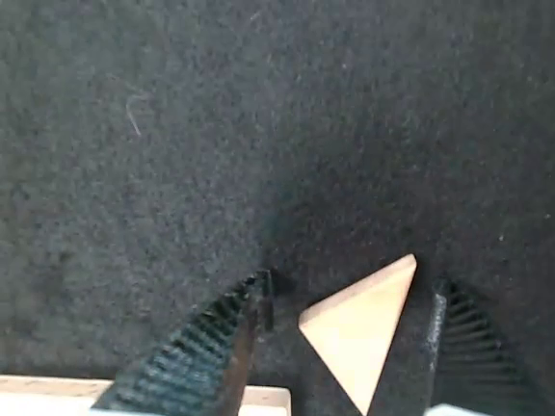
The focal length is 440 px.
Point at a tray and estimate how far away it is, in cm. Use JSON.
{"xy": [272, 411], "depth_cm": 13.5}
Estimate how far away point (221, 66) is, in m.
0.104
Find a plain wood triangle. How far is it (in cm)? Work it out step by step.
Pixel: (358, 323)
Edges: (307, 308), (392, 337)
Apparent span = sqrt((392 - 307)^2 + (337 - 308)^2) = 90 px
True span ≈ 2.5 cm
Depth = focal length * true span / apparent span = 440 * 2.5 / 90 = 12.2 cm
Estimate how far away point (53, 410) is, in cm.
14.2
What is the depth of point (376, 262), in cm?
11.8
